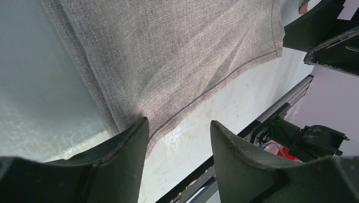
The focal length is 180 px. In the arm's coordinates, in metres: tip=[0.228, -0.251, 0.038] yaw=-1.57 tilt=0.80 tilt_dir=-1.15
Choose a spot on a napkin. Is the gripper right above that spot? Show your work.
Napkin: pixel (169, 55)
Going straight down, the gripper lands at: (160, 111)
Offset right in the picture ~ 0.015 m
Offset up in the picture ~ 0.047 m
Picture right, in the arm's axes = (cos(yaw), sin(yaw)) = (cos(-1.57), sin(-1.57)) = (0.001, -1.000)
Picture up, in the arm's axes = (-sin(yaw), cos(yaw)) = (1.000, 0.001)
Move = offset right * picture right + offset up * picture up = 0.015 * (0.001, -1.000) + 0.047 * (1.000, 0.001) = (0.047, -0.015) m
Goal = tip + move = (0.228, -0.251) + (0.047, -0.015) = (0.275, -0.266) m
Distance to move = sqrt(0.047**2 + (-0.015)**2) = 0.049 m
Lined up (within 0.02 m)? 0.049 >= 0.02, so no
